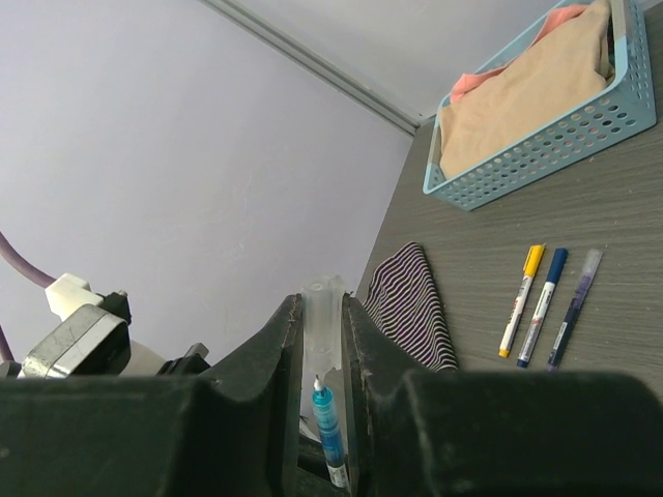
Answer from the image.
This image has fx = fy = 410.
Depth-wise, which is further back, pixel <150, 233> or pixel <447, 130>?
pixel <150, 233>
How far does the camera sit from pixel <359, 268>, in mm? Leave out the unit.
939
Does pixel <505, 42> appear closer to the camera than pixel <304, 194> in this picture? (Y/N)
Y
